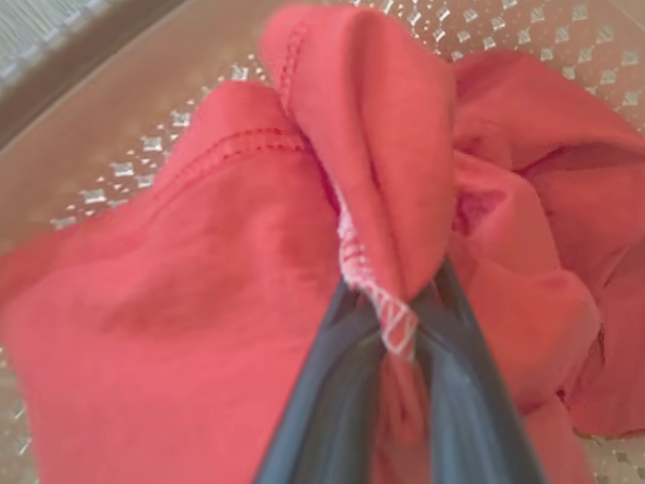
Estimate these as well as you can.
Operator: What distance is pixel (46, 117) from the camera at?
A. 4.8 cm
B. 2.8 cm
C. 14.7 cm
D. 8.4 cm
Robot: C. 14.7 cm
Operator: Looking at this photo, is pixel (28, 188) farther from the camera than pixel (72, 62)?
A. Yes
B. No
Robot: A. Yes
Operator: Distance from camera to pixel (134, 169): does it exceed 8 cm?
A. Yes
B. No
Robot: A. Yes
